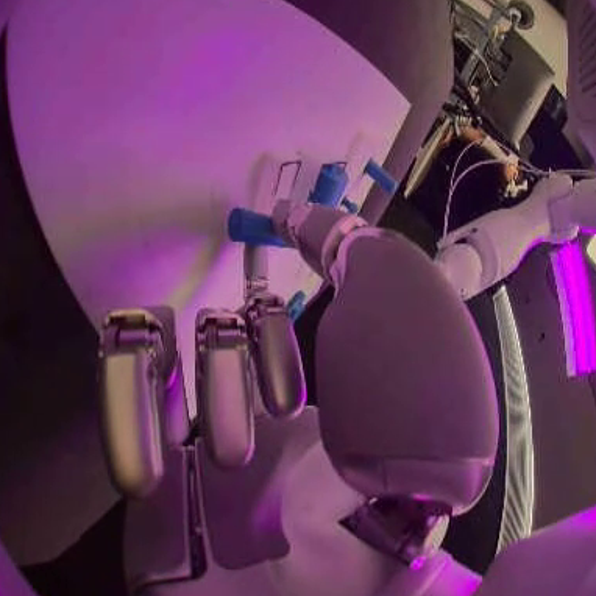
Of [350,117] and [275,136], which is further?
[350,117]

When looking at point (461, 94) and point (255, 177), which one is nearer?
point (255, 177)

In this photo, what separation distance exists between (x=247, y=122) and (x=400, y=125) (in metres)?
0.277

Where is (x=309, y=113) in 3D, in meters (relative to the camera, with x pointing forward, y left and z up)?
(0.113, -0.007, 0.094)

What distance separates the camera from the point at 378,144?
22.8cm

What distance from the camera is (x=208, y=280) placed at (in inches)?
5.48

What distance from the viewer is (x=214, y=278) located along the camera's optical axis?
0.144 m

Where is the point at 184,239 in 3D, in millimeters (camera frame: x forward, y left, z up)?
(102, 61, 25)

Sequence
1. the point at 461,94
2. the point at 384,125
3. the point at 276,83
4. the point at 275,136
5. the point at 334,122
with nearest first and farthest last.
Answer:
1. the point at 276,83
2. the point at 275,136
3. the point at 334,122
4. the point at 384,125
5. the point at 461,94

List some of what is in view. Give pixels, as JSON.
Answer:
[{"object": "small blue peg", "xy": [253, 223]}]

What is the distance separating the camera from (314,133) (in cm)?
12.9

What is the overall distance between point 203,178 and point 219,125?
2.2cm

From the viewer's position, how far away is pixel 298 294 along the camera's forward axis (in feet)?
1.169

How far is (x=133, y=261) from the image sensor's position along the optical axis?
0.081 metres

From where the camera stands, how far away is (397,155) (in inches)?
13.11

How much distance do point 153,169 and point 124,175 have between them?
0.041 ft

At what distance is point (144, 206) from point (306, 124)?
104 mm

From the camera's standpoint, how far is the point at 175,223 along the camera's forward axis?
0.299ft
